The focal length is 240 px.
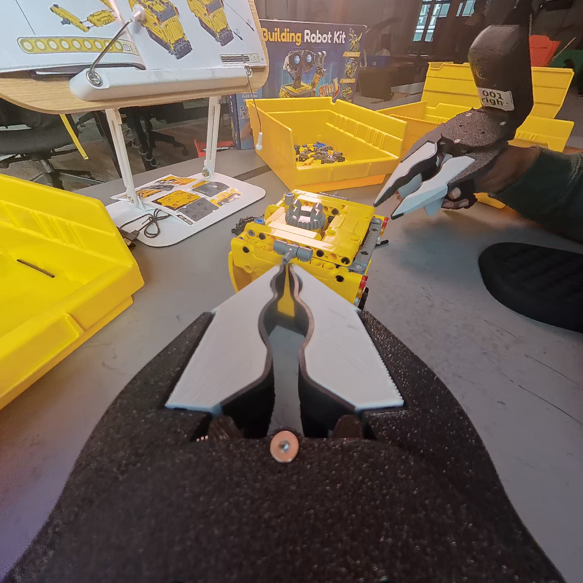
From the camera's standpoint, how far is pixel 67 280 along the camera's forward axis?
0.873 feet

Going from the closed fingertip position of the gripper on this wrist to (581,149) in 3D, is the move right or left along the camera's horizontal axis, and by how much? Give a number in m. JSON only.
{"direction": "right", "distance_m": 0.553}

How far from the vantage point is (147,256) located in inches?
12.03

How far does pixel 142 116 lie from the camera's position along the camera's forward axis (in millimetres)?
1615

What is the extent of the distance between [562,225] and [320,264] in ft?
1.254

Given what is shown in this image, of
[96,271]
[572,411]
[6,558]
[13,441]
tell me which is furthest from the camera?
[96,271]

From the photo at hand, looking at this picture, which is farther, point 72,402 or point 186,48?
point 186,48

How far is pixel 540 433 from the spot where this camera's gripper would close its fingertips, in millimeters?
212

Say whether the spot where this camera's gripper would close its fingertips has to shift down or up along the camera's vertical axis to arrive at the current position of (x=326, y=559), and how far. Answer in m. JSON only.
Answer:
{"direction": "down", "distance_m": 0.056}

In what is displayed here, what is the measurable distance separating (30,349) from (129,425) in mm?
166

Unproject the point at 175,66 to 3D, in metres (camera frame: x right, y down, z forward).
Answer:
(-0.127, -0.246, 0.268)

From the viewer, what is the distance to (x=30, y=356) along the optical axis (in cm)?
16.2

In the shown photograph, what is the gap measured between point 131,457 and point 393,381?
6.7cm

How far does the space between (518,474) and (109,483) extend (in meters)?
0.225

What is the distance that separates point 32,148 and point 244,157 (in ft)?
5.869

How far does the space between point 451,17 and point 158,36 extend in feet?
16.904

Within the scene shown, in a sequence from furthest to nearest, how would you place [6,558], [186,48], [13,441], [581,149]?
[581,149]
[186,48]
[13,441]
[6,558]

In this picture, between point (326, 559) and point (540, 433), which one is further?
point (540, 433)

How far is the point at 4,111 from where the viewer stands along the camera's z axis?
4.839 feet

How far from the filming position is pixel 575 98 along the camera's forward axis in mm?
1002

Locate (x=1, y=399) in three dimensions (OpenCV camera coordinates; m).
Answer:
(-0.191, 0.071, 0.161)

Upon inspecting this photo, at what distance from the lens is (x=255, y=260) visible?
0.571ft

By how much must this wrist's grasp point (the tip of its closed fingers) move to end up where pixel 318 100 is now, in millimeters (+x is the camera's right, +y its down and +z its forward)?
(64, -439, 427)

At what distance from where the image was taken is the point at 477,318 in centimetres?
24.8

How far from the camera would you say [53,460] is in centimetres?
15.5

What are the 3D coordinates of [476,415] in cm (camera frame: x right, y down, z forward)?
(13.7, 9.2, 18.1)
